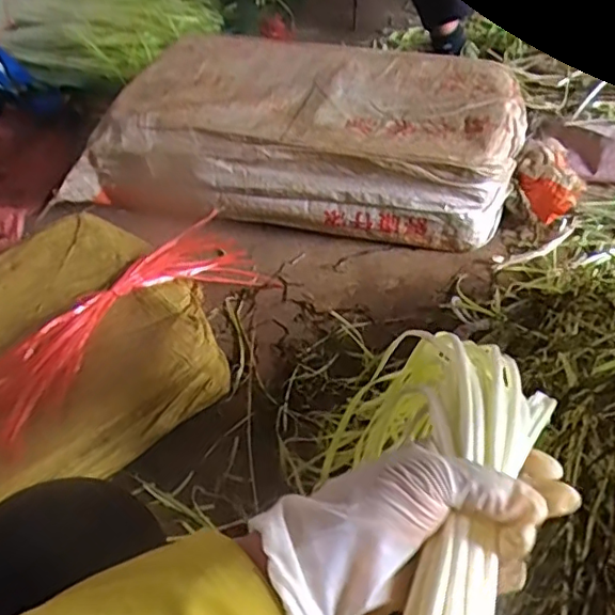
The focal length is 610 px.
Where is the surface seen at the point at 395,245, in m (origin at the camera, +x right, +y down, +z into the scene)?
(0.141, -0.100, 0.984)

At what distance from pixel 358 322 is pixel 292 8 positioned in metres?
1.033

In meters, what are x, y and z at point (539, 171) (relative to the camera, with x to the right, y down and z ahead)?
(0.358, -0.210, 0.944)

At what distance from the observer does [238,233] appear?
40.82 inches

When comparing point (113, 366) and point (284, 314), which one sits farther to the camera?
point (284, 314)

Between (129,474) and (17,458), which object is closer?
(17,458)

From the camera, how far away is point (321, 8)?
5.143ft

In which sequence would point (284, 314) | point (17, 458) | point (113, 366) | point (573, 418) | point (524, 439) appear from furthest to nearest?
point (284, 314), point (113, 366), point (17, 458), point (573, 418), point (524, 439)

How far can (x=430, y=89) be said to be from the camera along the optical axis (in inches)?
39.31

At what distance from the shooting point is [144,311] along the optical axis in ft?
2.439

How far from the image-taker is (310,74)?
1060 millimetres

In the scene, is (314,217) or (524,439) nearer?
(524,439)

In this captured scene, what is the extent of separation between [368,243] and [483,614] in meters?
0.760

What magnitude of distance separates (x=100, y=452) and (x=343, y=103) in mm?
648

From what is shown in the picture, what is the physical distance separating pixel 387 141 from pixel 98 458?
582 mm

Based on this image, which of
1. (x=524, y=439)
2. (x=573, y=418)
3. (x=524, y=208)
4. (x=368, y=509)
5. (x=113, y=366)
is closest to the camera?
(x=368, y=509)

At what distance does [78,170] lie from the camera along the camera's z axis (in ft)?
3.286

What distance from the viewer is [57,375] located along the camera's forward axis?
0.692m

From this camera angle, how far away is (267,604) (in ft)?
0.887

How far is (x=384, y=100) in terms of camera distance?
99.4cm

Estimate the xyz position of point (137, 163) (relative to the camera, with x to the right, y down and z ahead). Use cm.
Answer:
(-29.0, -24.4, 104.2)

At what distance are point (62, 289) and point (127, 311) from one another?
3.72 inches

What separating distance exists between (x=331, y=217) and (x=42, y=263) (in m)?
0.424
